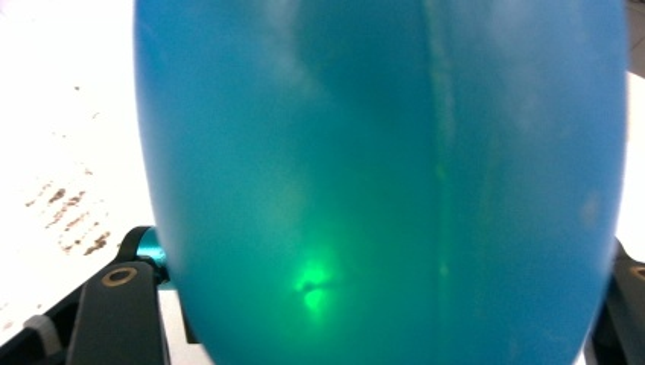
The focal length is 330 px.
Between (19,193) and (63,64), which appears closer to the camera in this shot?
(19,193)

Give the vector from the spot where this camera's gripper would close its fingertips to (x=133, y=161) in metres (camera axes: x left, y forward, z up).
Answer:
(0.129, 0.098, 0.022)

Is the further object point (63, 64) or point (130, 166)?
point (63, 64)

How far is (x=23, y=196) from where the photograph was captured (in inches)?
7.89

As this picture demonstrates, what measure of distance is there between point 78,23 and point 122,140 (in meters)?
0.132

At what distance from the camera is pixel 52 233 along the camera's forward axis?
0.623 ft

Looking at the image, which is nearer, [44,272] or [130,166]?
[44,272]

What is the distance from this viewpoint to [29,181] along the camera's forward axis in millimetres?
205

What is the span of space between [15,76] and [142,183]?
0.145 metres

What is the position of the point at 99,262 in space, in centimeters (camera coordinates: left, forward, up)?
(12.3, 18.3, -4.4)

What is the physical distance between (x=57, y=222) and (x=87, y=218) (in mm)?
17

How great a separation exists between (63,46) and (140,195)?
6.23 inches

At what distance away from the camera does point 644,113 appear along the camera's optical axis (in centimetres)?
23.1

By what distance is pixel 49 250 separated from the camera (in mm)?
186

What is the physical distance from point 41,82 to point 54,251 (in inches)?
5.36

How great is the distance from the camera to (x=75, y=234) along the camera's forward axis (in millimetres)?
190

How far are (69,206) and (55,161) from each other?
3.6 centimetres

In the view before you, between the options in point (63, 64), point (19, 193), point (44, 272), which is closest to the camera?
point (44, 272)

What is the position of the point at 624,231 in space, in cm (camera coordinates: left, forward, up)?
(-17.8, 19.3, -2.9)

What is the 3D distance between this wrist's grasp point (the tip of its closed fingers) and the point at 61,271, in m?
0.172

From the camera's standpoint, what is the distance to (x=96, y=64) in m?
0.248

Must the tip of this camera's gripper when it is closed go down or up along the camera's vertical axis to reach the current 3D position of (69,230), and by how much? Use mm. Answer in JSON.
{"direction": "down", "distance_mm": 19}

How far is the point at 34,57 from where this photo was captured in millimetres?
252

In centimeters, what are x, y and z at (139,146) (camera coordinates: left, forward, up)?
(11.9, 21.5, 2.4)

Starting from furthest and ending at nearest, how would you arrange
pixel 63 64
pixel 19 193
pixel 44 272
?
pixel 63 64, pixel 19 193, pixel 44 272

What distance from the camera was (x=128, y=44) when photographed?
0.843 feet
